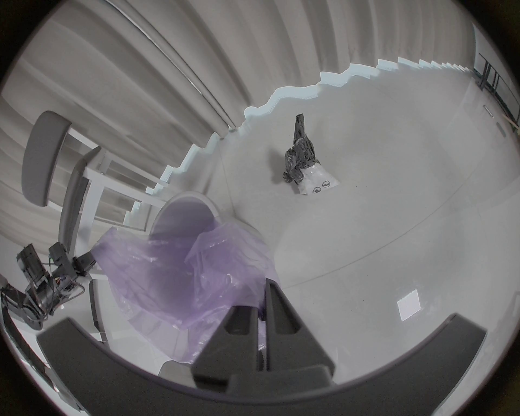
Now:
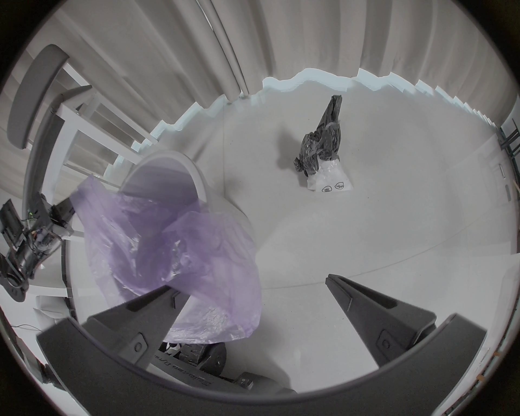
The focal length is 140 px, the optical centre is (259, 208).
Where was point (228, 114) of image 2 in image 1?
[223, 148]
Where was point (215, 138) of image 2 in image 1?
[217, 171]
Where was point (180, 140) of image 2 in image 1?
[188, 180]
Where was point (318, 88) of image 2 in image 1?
[292, 103]
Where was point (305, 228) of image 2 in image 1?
[307, 227]
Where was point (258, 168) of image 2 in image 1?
[258, 188]
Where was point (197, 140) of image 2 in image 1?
[202, 176]
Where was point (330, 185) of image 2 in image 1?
[318, 186]
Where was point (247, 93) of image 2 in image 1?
[234, 127]
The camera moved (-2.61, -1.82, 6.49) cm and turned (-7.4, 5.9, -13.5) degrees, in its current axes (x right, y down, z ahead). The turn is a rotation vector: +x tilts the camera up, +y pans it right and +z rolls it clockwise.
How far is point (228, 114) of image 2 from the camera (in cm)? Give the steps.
Same point in image 1: (223, 148)
Lens distortion: too large to triangulate
Depth ≈ 49.2 cm
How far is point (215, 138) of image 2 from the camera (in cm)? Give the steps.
Same point in image 1: (217, 171)
Lens distortion: too large to triangulate
Depth ≈ 47.1 cm
